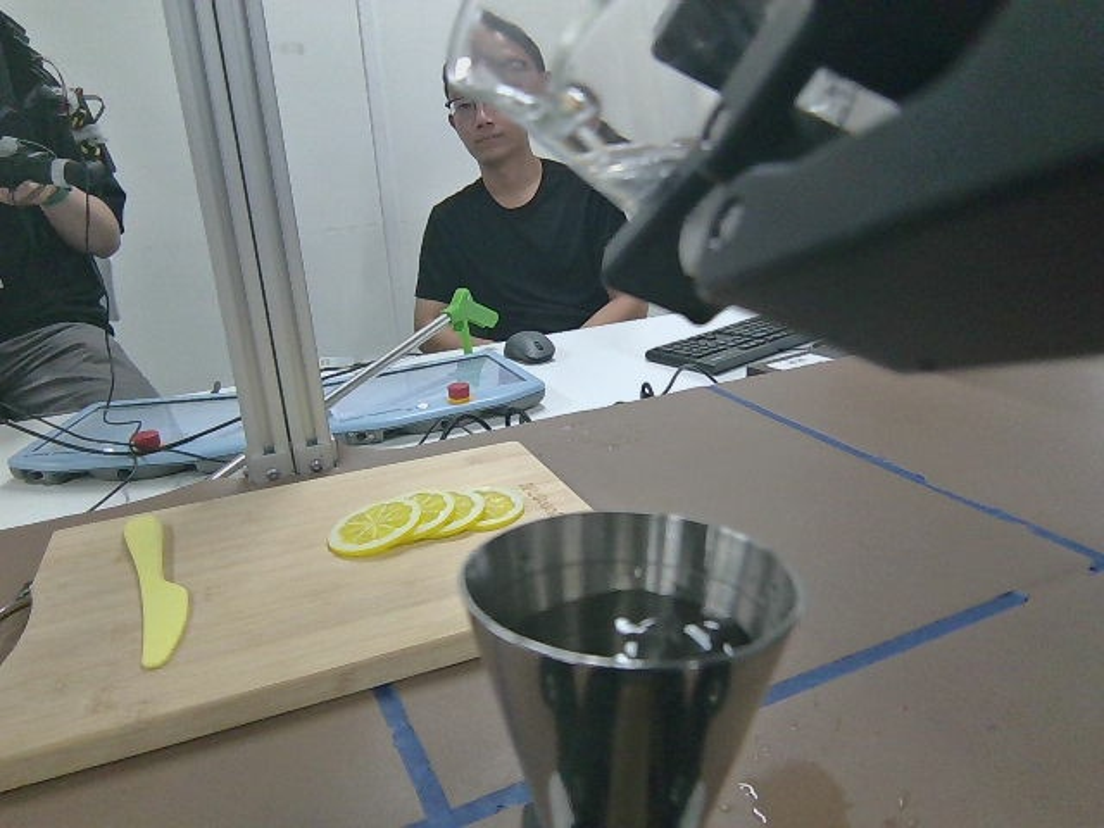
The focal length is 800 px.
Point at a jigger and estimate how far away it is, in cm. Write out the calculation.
Pixel: (625, 733)
Edge pixels: (489, 670), (773, 670)
Apparent span = 773 - 489 = 284 px
Actual span ≈ 3.7 cm
Depth = focal length * actual span / apparent span = 800 * 3.7 / 284 = 10.4 cm
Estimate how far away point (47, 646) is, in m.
0.40
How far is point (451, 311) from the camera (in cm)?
127.0
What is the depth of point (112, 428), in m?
1.00
